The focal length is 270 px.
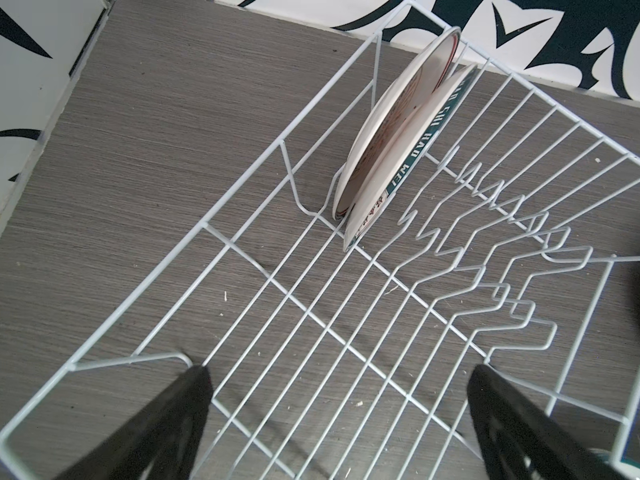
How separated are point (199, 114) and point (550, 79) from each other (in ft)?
1.836

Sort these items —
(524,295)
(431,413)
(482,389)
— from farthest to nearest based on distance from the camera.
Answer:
(524,295) > (431,413) > (482,389)

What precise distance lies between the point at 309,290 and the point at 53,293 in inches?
10.44

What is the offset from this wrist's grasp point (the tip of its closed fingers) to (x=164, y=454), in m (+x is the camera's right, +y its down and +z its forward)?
(-0.054, 0.015, -0.009)

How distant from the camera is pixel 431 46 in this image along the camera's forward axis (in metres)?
0.164

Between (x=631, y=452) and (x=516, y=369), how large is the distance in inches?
5.73

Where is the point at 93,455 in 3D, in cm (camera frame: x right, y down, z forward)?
(-5.4, 4.8, 6.9)

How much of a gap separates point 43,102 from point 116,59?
0.121 metres

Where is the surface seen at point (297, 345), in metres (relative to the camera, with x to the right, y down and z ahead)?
(-0.022, 0.104, 0.288)

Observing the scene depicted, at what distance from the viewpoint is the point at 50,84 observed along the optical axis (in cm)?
38.7

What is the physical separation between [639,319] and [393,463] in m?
0.345

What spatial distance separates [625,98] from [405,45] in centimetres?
39.7

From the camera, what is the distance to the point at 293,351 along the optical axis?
287mm

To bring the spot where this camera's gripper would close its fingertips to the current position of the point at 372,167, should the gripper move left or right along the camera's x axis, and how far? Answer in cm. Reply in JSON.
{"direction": "right", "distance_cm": 3.3}

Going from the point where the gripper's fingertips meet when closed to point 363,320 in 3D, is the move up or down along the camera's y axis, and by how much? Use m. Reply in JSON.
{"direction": "down", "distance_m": 0.034}

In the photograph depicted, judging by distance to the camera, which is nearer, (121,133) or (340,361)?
(340,361)

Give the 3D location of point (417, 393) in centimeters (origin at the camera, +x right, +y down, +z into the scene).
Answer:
(10.3, 15.1, 28.2)

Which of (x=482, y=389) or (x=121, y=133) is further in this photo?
(x=121, y=133)

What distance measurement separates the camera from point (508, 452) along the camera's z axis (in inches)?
2.50

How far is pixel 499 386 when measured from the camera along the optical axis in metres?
0.075

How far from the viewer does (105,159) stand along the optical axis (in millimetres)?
331

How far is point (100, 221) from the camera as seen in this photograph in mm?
314

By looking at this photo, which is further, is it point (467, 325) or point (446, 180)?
point (446, 180)

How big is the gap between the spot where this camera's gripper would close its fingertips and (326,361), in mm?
202

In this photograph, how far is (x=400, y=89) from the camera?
0.169 metres

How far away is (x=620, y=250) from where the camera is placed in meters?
0.332

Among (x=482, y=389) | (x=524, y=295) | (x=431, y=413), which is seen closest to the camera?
(x=482, y=389)
